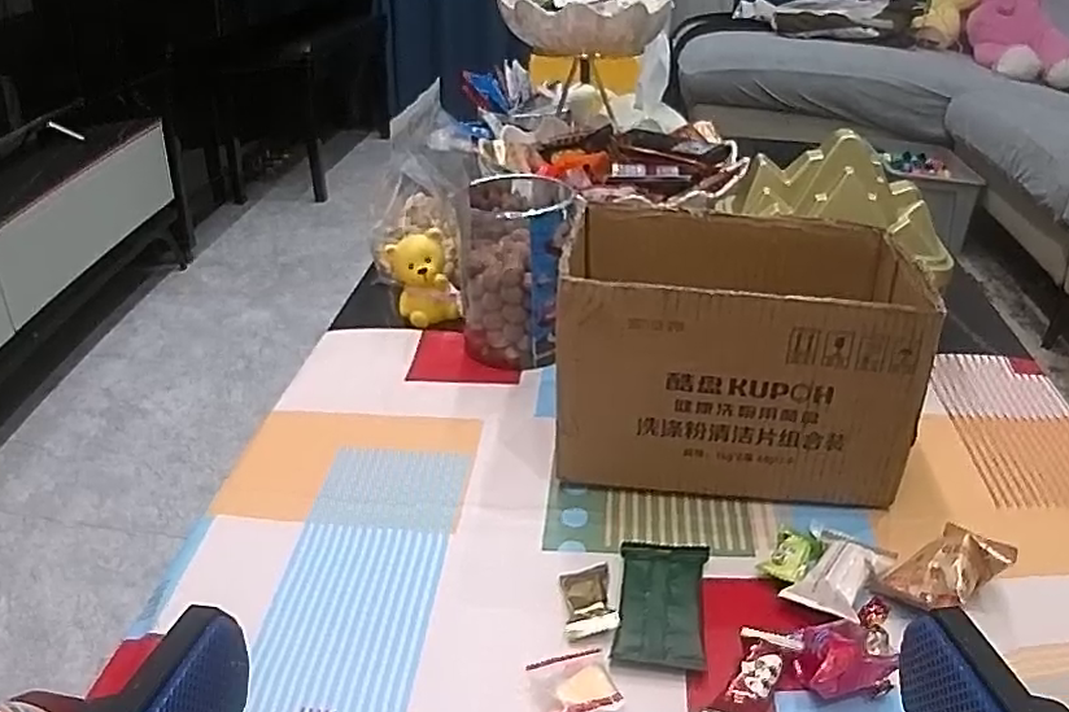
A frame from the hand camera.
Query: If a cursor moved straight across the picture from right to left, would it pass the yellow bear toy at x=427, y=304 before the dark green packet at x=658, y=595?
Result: No
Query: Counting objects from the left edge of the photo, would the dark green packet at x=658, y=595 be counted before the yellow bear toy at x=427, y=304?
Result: No
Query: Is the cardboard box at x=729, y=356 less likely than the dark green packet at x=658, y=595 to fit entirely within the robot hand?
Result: Yes
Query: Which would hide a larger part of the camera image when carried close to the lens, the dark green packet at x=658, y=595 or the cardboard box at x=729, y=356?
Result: The cardboard box
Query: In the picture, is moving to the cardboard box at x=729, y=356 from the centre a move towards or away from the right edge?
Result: Towards
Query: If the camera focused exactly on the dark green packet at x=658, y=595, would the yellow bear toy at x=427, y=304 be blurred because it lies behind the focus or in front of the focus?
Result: Behind the focus
